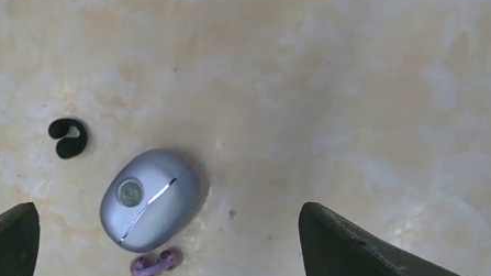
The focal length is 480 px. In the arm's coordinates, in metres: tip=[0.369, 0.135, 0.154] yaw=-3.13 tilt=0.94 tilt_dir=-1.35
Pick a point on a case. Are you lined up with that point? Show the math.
Case: pixel (168, 212)
Where the gripper would land if lowered straight down: (234, 190)
Offset right in the image ~ -0.033 m
Offset up in the image ~ -0.013 m
Image right, in the arm's axes = (cos(yaw), sin(yaw)) = (cos(-3.13), sin(-3.13)) = (-1.000, -0.012)
Image up, in the arm's axes = (-sin(yaw), cos(yaw)) = (0.012, -1.000)
Move = offset right * image right + offset up * image up = -0.033 * (-1.000, -0.012) + (-0.013) * (0.012, -1.000) = (0.033, 0.013) m
New position = tip + move = (0.369, 0.135) + (0.033, 0.013) = (0.402, 0.148) m
Length of the move = sqrt(0.033**2 + 0.013**2) = 0.035 m
Lined up (within 0.02 m)? 0.035 >= 0.02, so no
